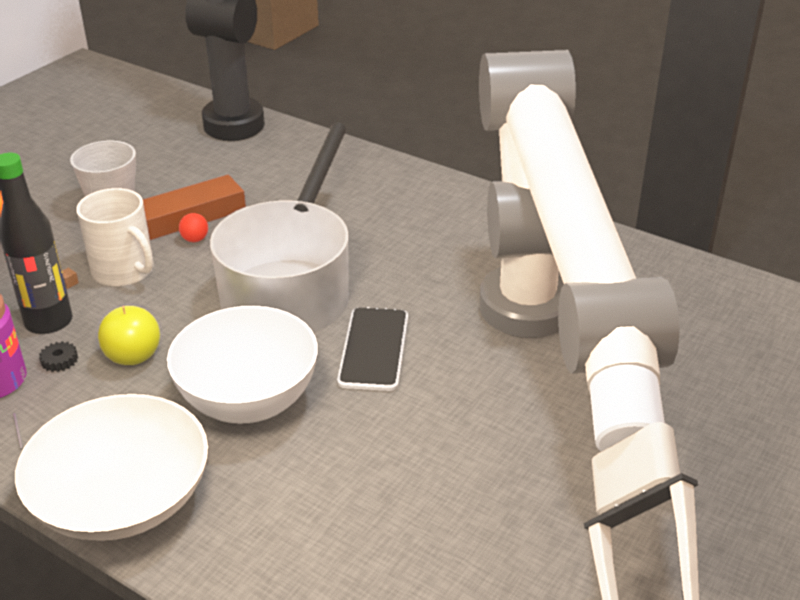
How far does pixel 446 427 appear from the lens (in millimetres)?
1185

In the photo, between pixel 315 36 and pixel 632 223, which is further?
pixel 315 36

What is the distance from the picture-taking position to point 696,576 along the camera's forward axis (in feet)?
2.842

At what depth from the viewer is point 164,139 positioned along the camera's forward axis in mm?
1709

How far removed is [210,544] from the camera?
41.56 inches

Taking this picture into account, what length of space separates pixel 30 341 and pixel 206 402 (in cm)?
31.3

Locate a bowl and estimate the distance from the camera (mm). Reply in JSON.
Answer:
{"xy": [112, 466], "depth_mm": 1134}

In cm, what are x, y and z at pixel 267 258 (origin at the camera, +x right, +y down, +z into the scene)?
(-17.8, -5.6, 142.7)

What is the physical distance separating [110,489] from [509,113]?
60.9 cm

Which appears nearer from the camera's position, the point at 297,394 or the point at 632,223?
the point at 297,394

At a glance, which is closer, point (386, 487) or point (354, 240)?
point (386, 487)

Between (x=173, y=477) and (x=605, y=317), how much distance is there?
476 mm

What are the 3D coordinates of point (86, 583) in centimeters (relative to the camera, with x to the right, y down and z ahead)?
(-54.8, 49.5, 186.0)

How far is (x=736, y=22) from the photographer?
2.140 meters

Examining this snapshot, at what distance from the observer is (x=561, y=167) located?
115.4 centimetres

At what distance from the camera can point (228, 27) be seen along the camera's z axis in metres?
1.584

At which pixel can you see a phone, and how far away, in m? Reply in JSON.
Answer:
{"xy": [373, 349], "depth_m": 1.280}

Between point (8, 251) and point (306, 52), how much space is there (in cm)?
247.7

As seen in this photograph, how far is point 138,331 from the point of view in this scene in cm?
123.4
